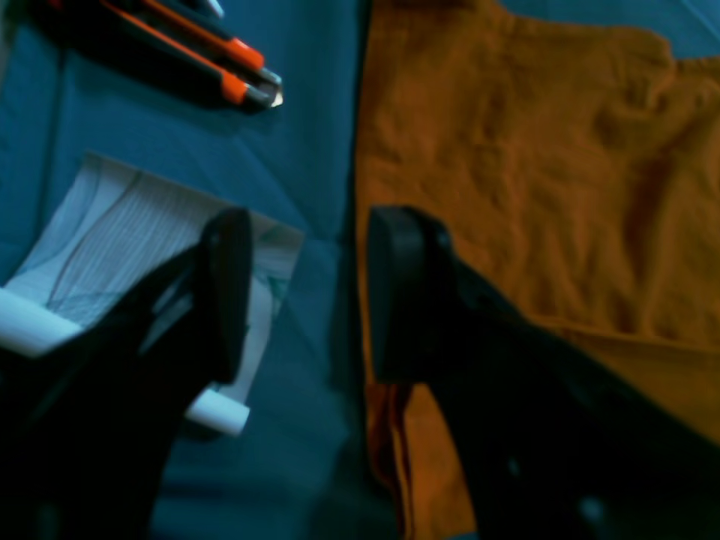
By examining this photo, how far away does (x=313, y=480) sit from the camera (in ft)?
0.630

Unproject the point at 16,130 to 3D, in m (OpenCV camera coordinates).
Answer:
(-0.173, -0.071, 0.189)

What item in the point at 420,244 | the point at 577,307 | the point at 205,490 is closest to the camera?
the point at 420,244

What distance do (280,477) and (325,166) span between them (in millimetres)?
160

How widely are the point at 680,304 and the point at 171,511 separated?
28.8 centimetres

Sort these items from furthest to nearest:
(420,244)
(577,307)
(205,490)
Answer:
(577,307) → (205,490) → (420,244)

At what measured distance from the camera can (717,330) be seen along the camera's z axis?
0.245m

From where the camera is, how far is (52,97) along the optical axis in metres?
0.198

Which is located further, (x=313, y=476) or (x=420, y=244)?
(x=313, y=476)

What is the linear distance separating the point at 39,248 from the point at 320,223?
13.7 centimetres

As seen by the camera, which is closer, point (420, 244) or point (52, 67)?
point (420, 244)

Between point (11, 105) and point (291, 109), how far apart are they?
0.143m

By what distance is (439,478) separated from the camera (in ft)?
0.650

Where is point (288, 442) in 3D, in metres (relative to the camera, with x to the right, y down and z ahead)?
(-0.035, 0.083, 0.193)

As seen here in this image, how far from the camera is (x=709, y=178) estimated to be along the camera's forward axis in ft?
0.873

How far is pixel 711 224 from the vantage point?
0.260 meters

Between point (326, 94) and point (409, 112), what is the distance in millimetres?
49

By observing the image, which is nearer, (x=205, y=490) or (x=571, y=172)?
(x=205, y=490)

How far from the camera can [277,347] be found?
0.655 feet

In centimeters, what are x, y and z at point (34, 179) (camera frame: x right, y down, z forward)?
(-16.1, -4.5, 18.7)

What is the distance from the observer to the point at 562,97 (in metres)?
0.258

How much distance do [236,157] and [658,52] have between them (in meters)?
0.272

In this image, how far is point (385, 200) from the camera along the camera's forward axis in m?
0.224
